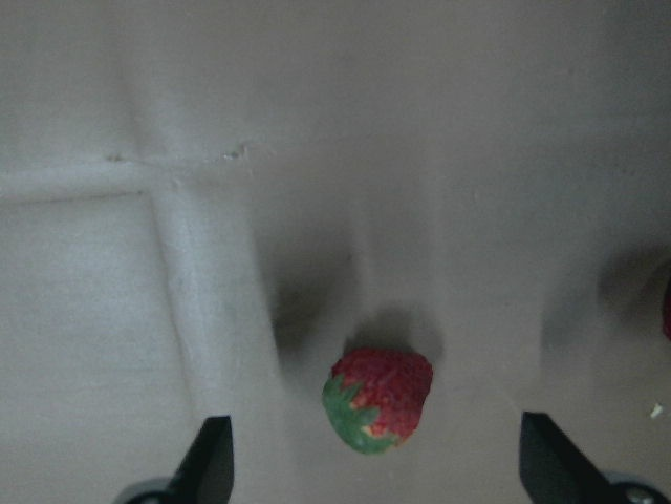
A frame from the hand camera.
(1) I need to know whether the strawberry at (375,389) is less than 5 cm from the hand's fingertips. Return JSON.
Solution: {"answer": true}
